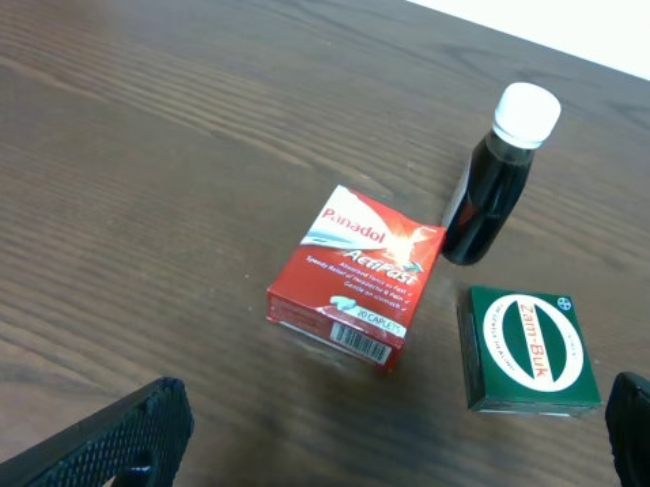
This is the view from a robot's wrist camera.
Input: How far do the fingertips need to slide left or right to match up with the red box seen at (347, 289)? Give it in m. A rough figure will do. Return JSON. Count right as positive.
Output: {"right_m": -0.02}
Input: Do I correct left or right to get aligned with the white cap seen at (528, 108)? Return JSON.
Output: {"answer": "right"}
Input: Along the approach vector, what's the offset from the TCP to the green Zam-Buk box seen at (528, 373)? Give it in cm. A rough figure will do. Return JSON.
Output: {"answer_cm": 10}
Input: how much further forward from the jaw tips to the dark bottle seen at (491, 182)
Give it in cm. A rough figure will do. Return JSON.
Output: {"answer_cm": 16}
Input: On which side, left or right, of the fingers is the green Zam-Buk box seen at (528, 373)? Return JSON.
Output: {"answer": "right"}
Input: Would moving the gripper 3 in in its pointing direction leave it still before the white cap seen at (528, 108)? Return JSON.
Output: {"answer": true}
